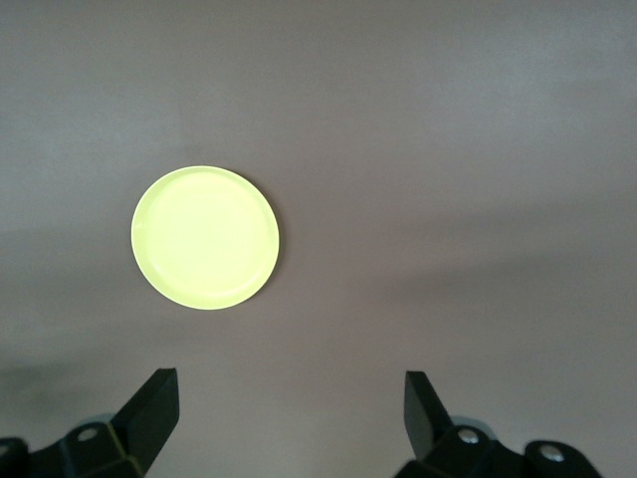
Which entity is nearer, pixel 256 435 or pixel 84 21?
pixel 84 21

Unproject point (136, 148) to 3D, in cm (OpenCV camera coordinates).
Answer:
(-23.0, -11.5, 47.9)

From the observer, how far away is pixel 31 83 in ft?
1.509

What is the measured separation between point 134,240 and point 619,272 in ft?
2.141

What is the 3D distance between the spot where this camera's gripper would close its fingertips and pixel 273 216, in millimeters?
339

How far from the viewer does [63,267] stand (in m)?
0.506

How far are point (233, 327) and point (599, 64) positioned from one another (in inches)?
22.76

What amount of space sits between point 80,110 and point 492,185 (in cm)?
52.6

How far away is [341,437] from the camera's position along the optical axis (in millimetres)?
569

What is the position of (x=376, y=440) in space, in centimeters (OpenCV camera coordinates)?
(8.3, 29.9, 57.1)

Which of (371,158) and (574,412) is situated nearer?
(371,158)

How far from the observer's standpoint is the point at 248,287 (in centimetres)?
50.7

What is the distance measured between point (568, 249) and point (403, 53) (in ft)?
1.119

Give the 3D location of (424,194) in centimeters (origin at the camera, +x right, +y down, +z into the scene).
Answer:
(13.4, -5.9, 49.9)

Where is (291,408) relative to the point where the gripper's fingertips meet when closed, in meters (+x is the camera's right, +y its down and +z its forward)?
(-0.033, 0.184, 0.393)

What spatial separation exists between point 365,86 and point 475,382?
1.439ft

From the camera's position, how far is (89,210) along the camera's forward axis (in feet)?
1.614

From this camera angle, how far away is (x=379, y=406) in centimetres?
56.0

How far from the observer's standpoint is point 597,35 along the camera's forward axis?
1.531 ft

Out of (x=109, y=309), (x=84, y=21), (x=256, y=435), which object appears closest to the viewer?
(x=84, y=21)

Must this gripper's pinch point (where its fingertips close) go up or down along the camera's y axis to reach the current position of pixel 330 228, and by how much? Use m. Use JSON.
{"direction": "up", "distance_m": 0.075}

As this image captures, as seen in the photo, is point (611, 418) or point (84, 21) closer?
point (84, 21)

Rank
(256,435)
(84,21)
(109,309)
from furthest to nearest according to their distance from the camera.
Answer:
(256,435), (109,309), (84,21)

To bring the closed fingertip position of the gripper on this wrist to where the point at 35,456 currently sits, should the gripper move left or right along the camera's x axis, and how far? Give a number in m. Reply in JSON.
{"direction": "left", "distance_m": 0.067}

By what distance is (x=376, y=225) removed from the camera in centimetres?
50.6

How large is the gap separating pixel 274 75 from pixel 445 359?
1.463ft

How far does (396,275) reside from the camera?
52.0 cm
